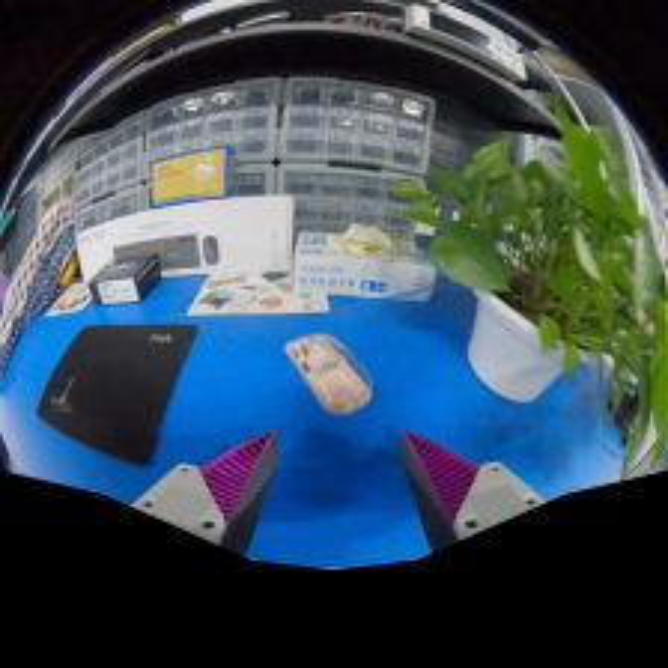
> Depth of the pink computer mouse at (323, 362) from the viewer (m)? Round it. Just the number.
0.28
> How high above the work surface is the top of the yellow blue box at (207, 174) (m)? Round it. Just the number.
0.23
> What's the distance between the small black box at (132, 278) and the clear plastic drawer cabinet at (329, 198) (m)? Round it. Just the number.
0.38
